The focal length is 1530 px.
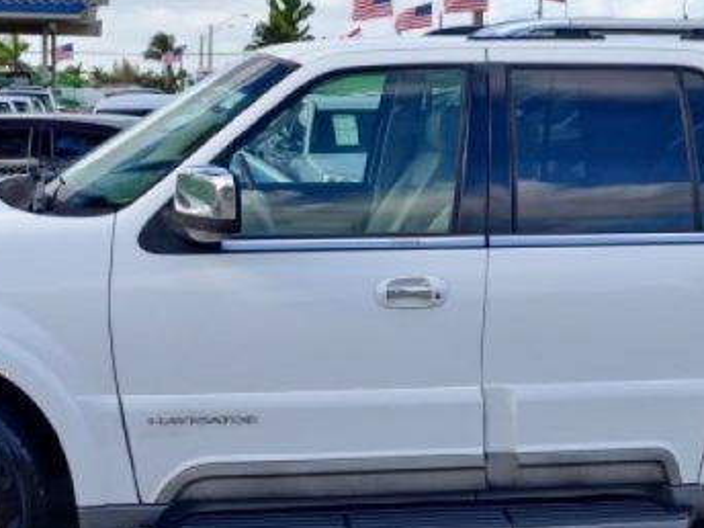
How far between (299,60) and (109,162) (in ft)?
2.38

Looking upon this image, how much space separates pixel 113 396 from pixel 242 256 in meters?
0.57

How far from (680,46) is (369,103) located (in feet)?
3.59

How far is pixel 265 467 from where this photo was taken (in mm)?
4773

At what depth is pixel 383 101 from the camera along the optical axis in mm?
5005

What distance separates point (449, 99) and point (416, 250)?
54cm

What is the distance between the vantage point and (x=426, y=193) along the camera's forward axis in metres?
4.91

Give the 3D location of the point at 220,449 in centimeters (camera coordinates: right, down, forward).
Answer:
(-41, 57, 474)

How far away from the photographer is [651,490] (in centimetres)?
506

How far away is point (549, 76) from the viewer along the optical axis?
5.03m

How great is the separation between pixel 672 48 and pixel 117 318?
6.77ft

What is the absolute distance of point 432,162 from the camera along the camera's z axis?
4.96 metres

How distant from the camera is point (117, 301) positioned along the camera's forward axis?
4646 mm

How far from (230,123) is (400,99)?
57cm

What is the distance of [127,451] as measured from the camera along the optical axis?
4.70 metres

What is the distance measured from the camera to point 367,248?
4.78 m

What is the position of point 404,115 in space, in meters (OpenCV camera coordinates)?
(0.17, -0.49, 5.01)

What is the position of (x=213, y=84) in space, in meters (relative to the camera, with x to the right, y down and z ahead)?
(-0.48, -0.62, 5.34)
